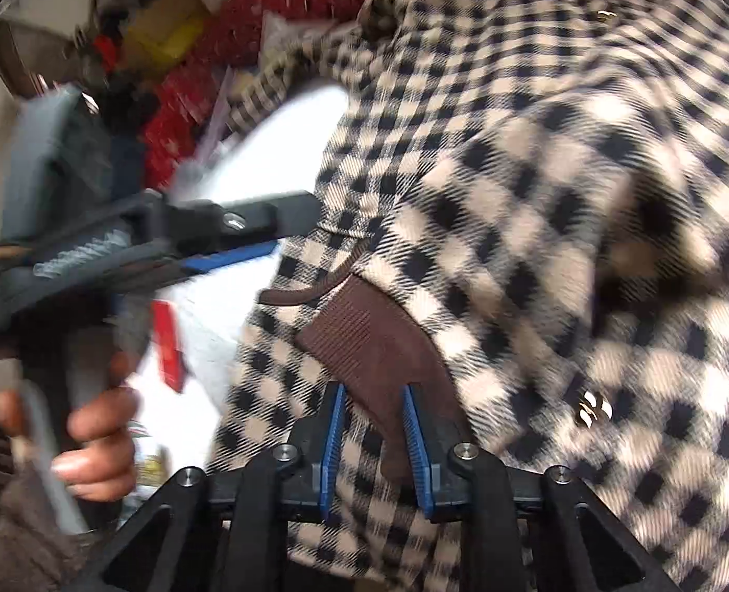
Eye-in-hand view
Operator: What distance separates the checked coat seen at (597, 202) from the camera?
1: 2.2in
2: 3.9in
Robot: 2
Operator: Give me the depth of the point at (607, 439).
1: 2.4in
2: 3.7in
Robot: 2
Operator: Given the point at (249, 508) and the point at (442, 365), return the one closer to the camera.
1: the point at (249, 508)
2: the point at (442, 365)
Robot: 1
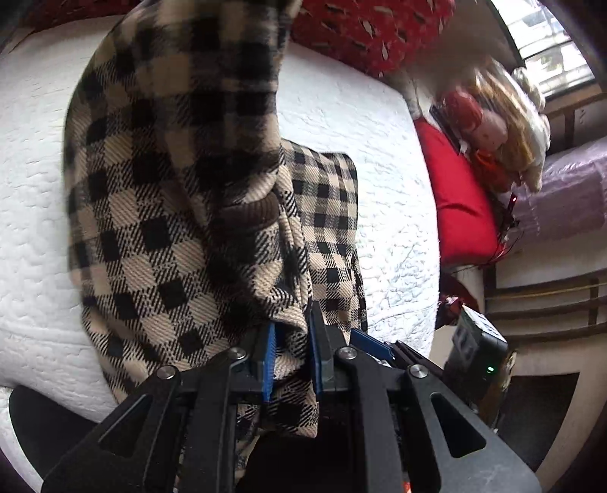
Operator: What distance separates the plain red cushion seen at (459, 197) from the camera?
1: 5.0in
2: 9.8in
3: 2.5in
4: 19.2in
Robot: 4
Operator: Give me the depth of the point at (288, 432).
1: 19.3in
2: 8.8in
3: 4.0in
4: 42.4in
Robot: 3
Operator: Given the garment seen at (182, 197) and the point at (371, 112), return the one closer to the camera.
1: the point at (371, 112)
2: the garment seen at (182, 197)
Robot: 2
